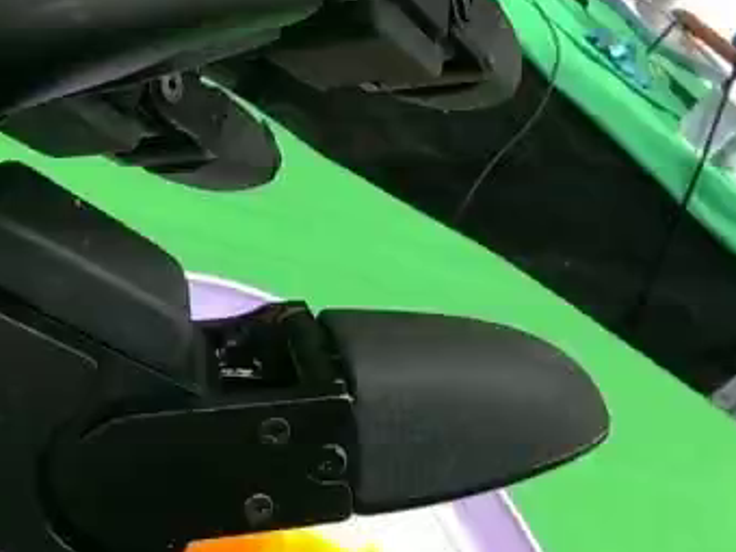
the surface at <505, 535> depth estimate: 288 millimeters.
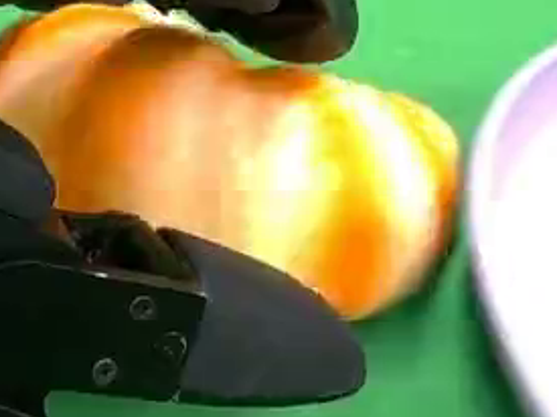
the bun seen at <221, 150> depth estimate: 131 millimeters.
